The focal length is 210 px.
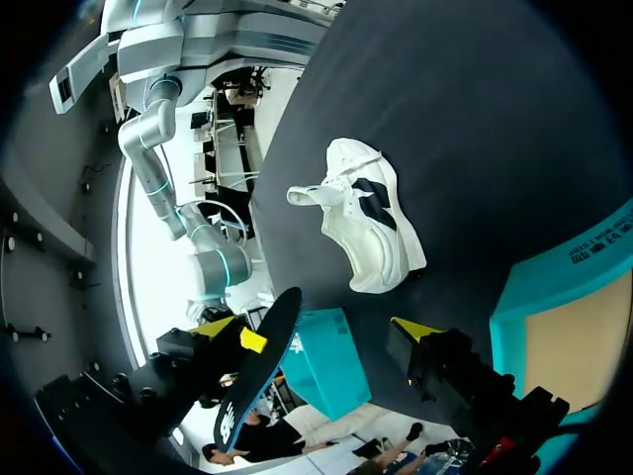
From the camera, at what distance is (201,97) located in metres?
3.575

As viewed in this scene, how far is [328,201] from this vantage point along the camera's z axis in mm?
279

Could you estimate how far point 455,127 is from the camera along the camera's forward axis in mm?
206

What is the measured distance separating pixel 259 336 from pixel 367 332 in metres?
0.304

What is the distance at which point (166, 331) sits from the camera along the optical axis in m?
2.386

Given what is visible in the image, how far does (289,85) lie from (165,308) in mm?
3570

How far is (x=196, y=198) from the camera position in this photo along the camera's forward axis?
127.00 inches

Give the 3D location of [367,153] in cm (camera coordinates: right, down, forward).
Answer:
(9.0, -15.2, 32.8)

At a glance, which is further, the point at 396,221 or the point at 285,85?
the point at 285,85

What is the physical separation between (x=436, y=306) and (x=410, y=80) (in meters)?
0.373

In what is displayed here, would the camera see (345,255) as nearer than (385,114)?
No

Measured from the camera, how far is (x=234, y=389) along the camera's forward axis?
20.3 centimetres

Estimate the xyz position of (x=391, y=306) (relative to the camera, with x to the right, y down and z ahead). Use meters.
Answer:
(0.150, 0.125, 0.379)

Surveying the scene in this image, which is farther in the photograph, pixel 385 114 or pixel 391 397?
pixel 391 397

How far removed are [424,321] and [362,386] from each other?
1.014 ft

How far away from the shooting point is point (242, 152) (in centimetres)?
391.2

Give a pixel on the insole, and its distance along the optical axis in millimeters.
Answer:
(259, 371), 202 millimeters

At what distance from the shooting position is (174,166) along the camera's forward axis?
3.177 m
